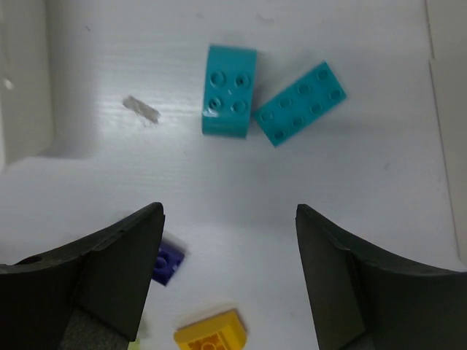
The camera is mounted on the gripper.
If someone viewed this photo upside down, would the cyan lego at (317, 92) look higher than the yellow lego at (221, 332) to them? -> no
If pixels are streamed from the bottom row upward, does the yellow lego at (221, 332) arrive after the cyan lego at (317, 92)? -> no
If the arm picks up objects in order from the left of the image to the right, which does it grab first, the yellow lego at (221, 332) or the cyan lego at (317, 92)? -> the yellow lego
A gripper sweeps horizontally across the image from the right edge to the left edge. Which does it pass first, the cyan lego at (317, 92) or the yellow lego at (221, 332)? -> the cyan lego
